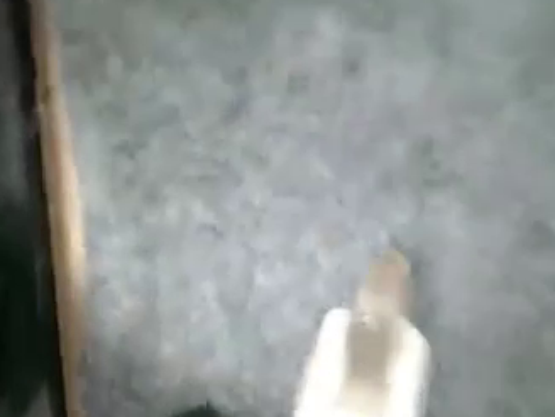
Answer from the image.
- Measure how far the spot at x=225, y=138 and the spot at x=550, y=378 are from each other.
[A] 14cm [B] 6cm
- [B] 6cm
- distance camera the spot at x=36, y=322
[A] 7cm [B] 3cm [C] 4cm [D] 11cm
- [D] 11cm
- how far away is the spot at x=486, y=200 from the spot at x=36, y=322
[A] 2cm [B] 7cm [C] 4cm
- [B] 7cm
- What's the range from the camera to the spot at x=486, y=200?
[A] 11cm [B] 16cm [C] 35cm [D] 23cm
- [A] 11cm
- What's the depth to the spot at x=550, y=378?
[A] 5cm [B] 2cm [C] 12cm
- [C] 12cm
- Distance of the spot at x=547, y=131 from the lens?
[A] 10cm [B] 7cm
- [A] 10cm
